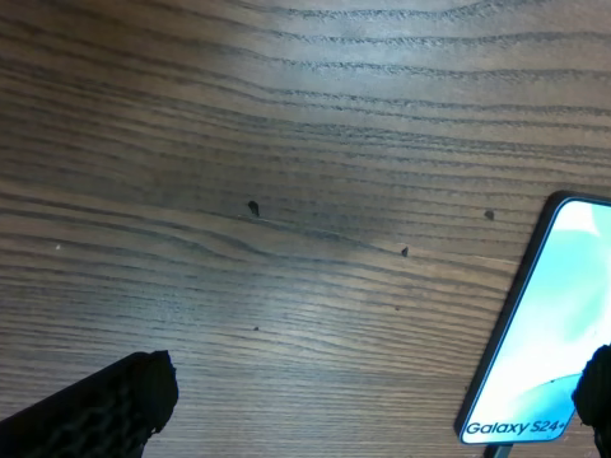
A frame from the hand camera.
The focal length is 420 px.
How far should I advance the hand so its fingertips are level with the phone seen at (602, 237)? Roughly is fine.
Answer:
~4 inches
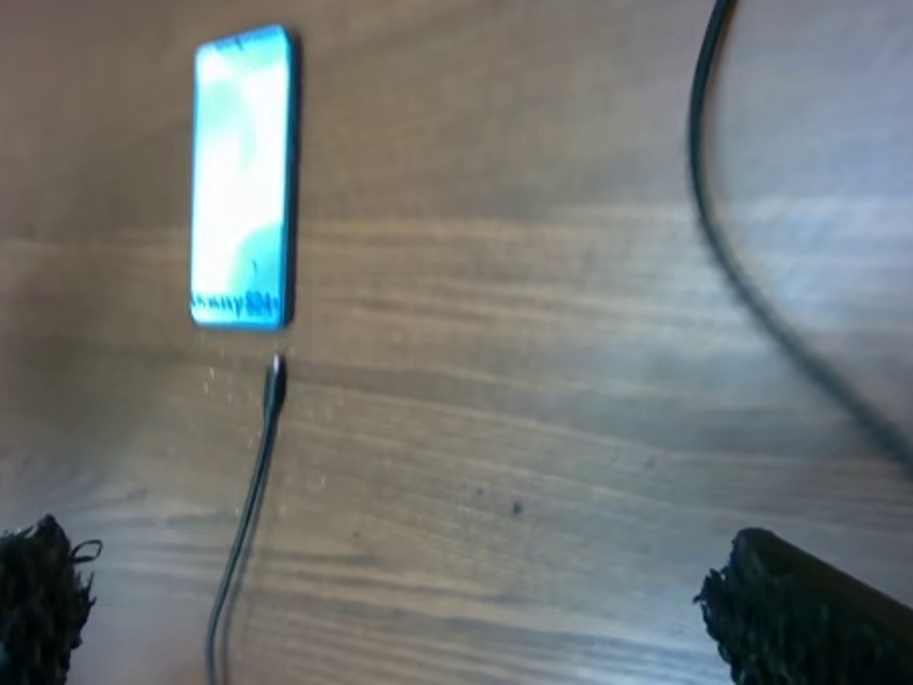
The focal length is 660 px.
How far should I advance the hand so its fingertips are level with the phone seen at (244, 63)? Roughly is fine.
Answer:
~12 inches
